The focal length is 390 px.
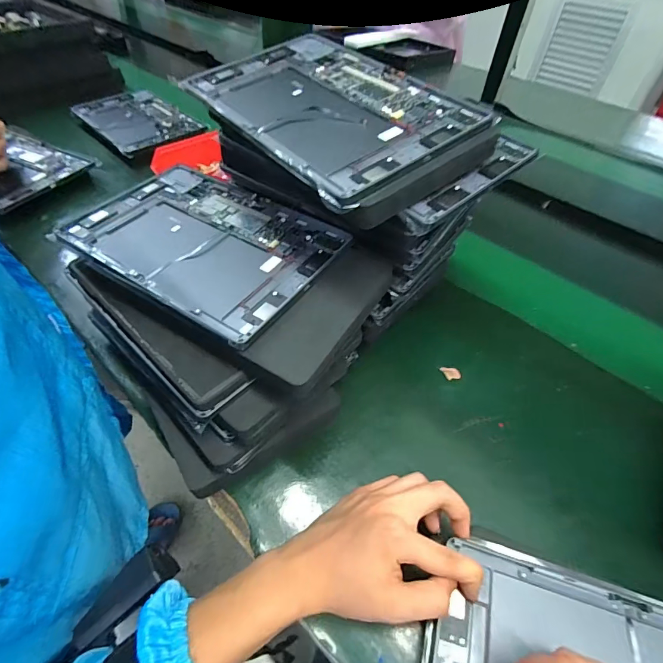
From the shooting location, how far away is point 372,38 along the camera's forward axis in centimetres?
122.1

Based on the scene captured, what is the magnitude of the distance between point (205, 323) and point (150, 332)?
6.6cm

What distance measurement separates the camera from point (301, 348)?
30.8cm

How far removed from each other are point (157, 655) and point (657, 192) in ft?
3.589

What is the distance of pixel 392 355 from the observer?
433 mm

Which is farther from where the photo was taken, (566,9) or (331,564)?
(566,9)

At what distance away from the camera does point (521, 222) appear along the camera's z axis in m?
0.696

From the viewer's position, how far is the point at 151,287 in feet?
1.112

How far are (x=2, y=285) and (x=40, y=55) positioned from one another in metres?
0.784

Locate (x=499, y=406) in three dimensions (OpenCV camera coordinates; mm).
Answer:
(175, 78, 406)

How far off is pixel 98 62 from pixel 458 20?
3.433ft

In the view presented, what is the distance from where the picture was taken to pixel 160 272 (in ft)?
1.164

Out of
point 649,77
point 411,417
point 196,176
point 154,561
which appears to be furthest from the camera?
point 649,77

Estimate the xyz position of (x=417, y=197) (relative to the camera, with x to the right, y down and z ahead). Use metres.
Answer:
(0.067, -0.104, 0.302)

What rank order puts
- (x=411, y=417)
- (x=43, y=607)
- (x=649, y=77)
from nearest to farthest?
(x=43, y=607)
(x=411, y=417)
(x=649, y=77)

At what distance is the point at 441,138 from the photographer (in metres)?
0.307

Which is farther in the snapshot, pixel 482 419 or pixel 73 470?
pixel 482 419

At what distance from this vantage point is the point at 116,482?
372 millimetres

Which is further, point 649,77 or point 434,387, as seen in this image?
point 649,77

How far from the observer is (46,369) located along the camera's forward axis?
277mm

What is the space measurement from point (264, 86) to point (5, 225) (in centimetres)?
44.6

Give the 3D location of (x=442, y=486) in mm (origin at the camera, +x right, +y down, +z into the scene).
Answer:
(83, 116, 291)

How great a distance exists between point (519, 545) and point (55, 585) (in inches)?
13.10
